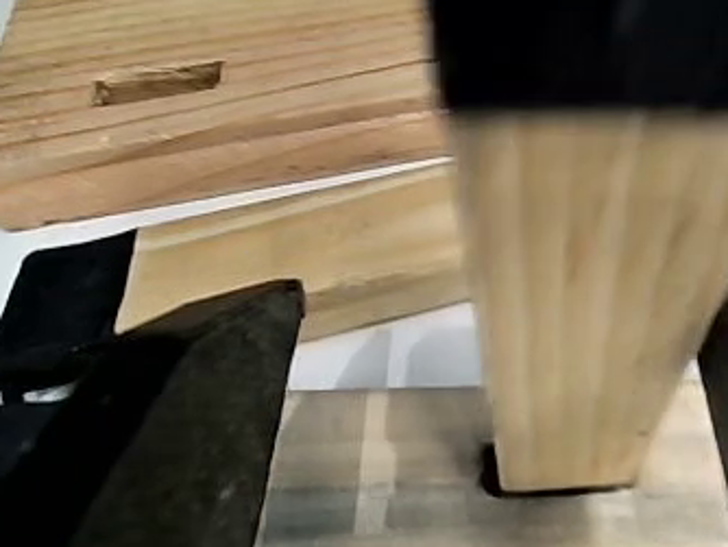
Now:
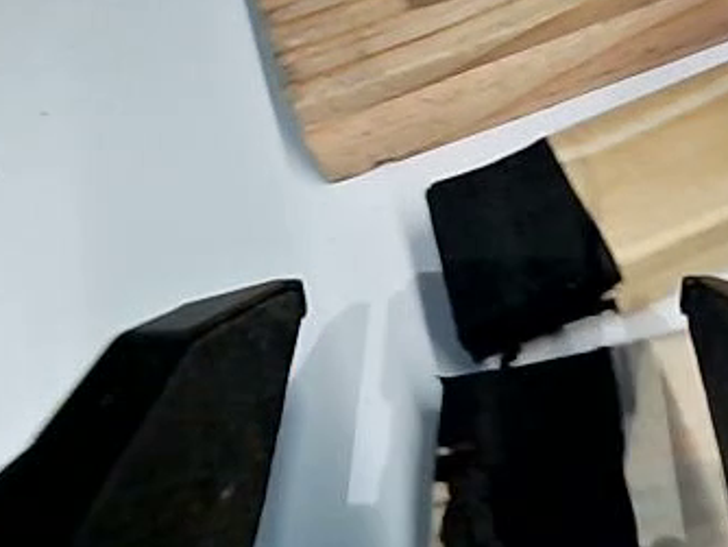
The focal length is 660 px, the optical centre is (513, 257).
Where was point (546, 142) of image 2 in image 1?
[135, 232]
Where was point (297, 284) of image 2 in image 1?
on the gripper
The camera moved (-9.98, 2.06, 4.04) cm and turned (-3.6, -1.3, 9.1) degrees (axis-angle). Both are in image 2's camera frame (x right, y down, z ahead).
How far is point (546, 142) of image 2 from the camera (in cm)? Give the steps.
Match in image 1: (135, 232)
Lens distortion: small
Corrected for the turn = (135, 232) rotated by (3.6, 1.3, -9.1) degrees = (152, 249)
Parallax in x = 152 - 546 = -394 px
Pixels from centre = 152 - 513 = -361 px
Depth = (focal length * move right - pixels from centre * move ahead) / parallax = (660 * (-9.98) - (-361) * 4.04) / (-394) = (-6586.8 - (-1458.44)) / (-394) = -5128.36 / (-394) = 13.0 cm
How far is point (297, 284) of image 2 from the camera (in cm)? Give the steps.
Match in image 1: it moves with the camera, so can't triangulate
Depth by eye: about 9.7 cm
